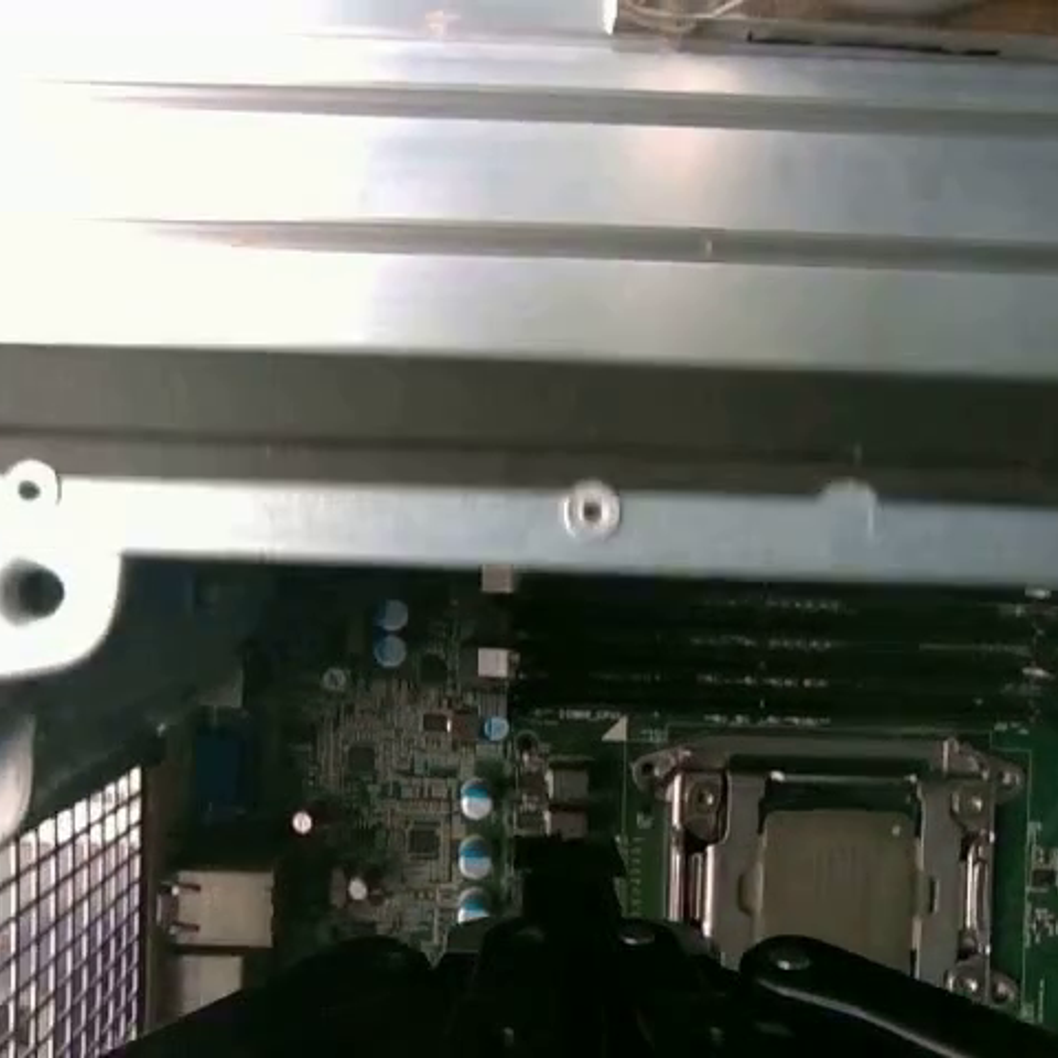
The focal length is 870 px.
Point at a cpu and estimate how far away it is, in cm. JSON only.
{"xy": [847, 871], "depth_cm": 22.4}
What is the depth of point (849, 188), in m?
0.262
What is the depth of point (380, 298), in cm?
26.0
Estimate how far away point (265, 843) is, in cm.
21.6
